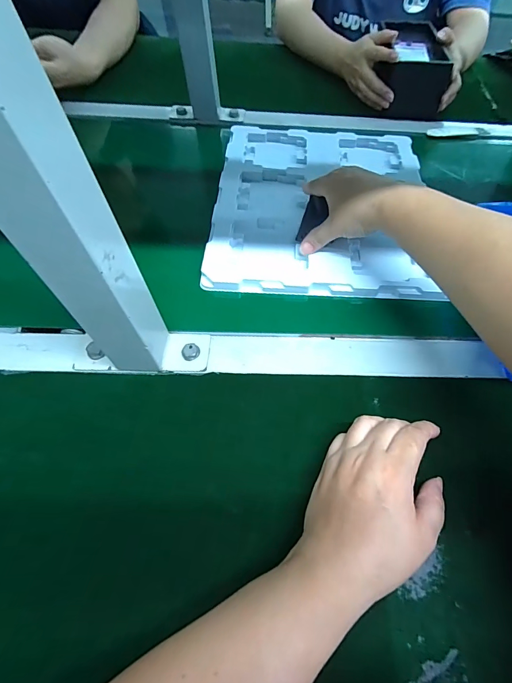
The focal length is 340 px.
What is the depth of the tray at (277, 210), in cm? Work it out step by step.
Edges: (201, 287), (439, 289)
Physical span ≈ 31.1 cm
Apparent span = √((439 - 201)² + (289 - 287)²) = 238 px
Distance = focal length × physical span / apparent span = 340 × 31.1 / 238 = 44.4 cm
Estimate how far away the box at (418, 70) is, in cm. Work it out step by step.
Edges: (413, 21), (413, 120)
Physical span ≈ 17.2 cm
Apparent span = 120 - 21 = 99 px
Distance = focal length × physical span / apparent span = 340 × 17.2 / 99 = 59.1 cm
